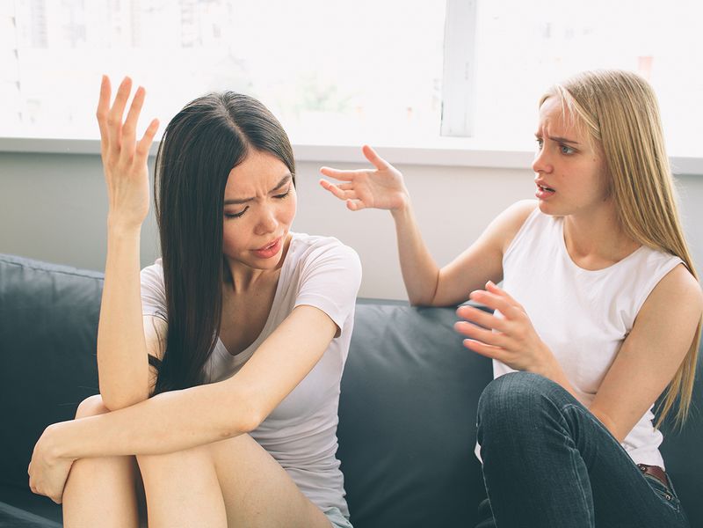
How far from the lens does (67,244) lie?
227 centimetres

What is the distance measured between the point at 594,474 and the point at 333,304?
0.50 m

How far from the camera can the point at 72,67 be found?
2420 millimetres

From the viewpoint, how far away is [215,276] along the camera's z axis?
1.37m

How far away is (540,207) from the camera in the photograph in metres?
1.40

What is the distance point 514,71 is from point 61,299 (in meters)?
1.31

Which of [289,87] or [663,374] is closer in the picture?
[663,374]

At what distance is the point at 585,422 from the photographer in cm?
115

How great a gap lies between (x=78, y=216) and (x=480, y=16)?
1.29 metres

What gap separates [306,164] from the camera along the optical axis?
202 cm

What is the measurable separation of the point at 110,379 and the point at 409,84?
1.27 metres

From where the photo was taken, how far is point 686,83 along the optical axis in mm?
1922

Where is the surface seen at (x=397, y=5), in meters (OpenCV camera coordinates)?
(0.13, -0.71, 2.07)

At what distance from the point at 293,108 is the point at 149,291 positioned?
97 centimetres

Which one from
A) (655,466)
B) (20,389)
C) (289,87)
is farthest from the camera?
(289,87)

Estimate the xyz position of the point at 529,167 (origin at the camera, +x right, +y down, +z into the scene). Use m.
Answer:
(0.44, -0.24, 1.84)

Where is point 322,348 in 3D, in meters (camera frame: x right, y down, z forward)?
(-0.05, 0.14, 1.27)

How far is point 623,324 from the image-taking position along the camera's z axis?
1335 millimetres

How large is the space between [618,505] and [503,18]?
1319 mm

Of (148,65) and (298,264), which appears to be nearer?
(298,264)

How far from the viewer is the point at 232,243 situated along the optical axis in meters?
1.33

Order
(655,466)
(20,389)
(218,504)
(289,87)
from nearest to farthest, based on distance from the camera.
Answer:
(218,504) < (655,466) < (20,389) < (289,87)
